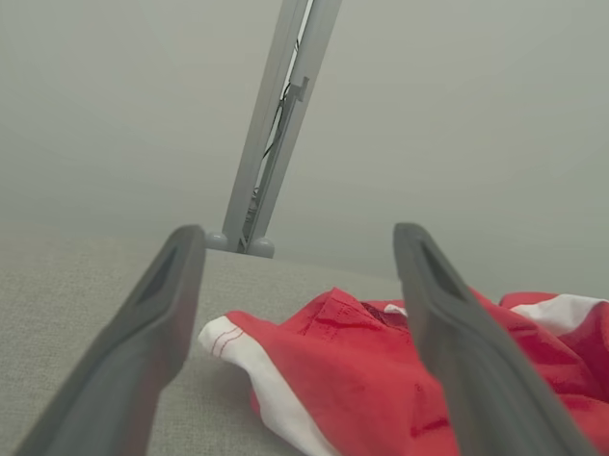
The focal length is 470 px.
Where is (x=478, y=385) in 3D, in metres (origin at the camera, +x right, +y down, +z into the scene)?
(0.025, 0.022, 0.070)

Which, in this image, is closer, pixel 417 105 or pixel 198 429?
pixel 198 429

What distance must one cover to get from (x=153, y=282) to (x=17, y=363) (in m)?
0.218

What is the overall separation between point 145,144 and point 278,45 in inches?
8.76

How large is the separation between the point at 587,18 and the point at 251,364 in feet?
2.356

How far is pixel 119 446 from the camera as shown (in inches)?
2.61

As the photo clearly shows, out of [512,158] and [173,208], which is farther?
[512,158]

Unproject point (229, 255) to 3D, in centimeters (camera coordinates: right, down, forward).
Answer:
(-6.8, 2.5, 44.7)

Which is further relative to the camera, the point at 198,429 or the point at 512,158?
the point at 512,158

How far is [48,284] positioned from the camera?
1.070 ft

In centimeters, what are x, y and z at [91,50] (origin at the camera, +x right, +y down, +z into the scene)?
(-26.2, -21.7, 56.5)

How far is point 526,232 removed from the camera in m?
0.827

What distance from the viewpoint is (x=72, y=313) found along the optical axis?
30.6 cm

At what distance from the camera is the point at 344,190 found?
2.424ft

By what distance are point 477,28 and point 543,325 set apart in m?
0.474

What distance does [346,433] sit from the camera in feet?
0.833

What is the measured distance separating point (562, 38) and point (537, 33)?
0.043 m

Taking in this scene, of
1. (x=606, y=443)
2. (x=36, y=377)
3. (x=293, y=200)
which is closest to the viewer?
(x=36, y=377)

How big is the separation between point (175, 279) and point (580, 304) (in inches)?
13.46

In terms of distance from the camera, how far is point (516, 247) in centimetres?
84.0

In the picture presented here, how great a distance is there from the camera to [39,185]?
63.4 centimetres

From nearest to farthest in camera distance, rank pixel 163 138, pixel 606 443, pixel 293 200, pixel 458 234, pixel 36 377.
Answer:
pixel 36 377
pixel 606 443
pixel 163 138
pixel 293 200
pixel 458 234

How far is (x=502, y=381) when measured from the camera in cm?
6.9
